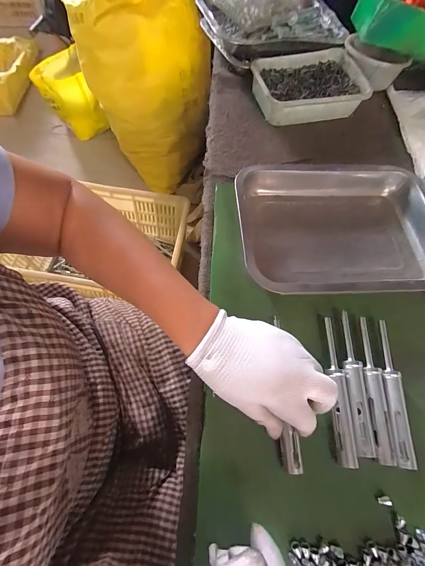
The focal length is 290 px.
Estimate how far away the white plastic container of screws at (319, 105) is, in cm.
48.6
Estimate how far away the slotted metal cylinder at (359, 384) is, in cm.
29.8
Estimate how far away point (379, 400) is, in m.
0.29
